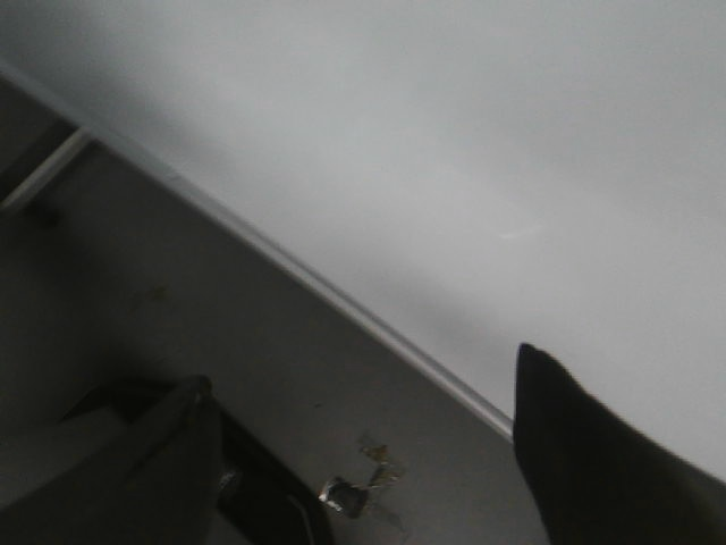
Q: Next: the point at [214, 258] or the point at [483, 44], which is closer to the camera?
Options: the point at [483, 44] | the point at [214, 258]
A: the point at [483, 44]
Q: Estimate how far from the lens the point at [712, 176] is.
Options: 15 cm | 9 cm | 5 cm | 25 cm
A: 25 cm
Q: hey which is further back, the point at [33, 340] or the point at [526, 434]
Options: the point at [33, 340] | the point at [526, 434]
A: the point at [33, 340]
